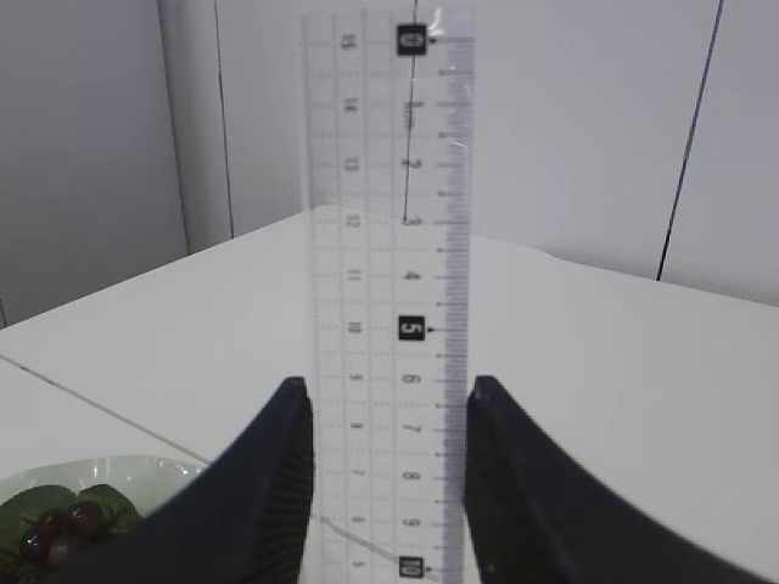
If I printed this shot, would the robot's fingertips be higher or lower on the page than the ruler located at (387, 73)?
lower

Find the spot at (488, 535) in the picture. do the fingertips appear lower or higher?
higher

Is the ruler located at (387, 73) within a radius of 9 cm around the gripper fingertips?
yep

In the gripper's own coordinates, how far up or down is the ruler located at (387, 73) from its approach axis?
6.1 cm up

